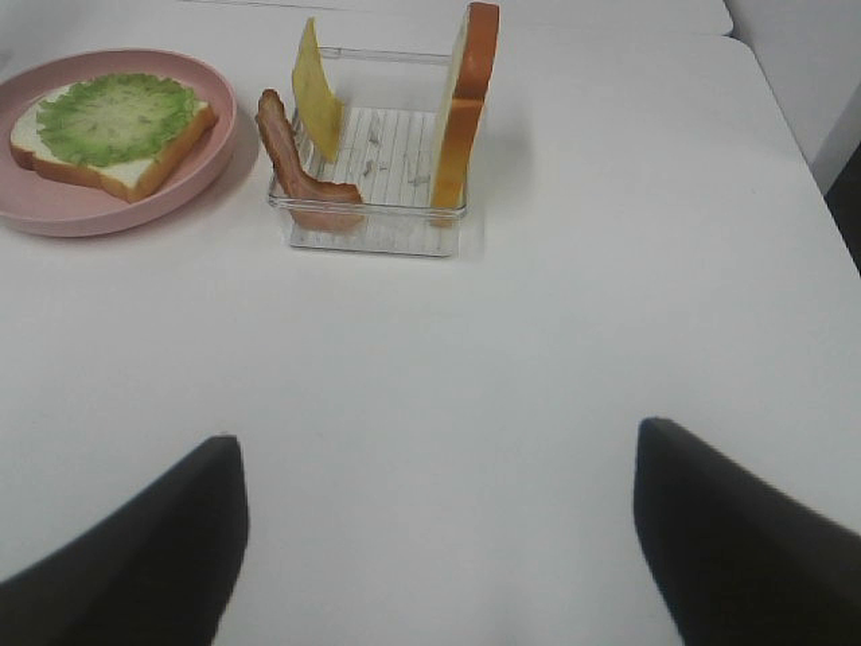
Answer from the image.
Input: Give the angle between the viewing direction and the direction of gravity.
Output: 37 degrees
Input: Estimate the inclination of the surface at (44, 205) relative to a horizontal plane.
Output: 1 degree
